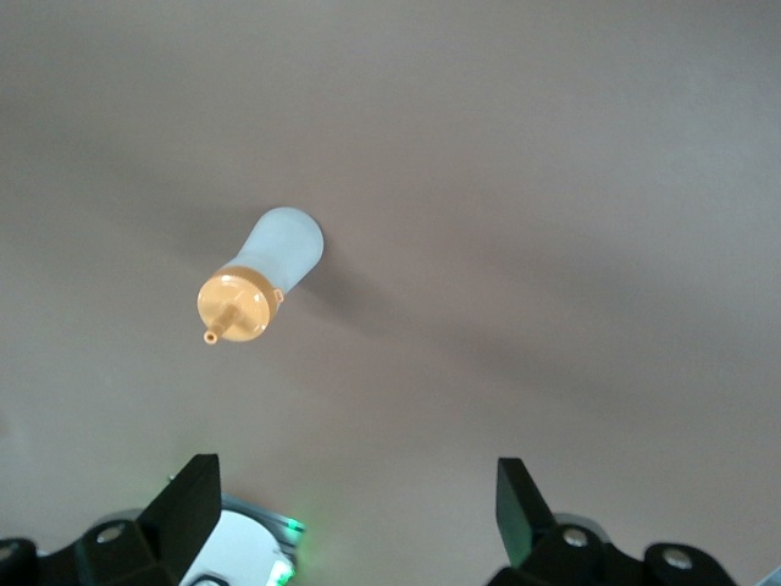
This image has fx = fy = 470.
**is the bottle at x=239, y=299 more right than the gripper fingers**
No

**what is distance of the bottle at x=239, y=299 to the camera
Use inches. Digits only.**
13.0

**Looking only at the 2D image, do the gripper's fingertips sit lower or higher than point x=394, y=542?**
Higher

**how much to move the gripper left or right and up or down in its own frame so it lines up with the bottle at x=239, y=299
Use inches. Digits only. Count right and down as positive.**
-3.7, -1.5

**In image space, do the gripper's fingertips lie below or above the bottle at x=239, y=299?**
Below

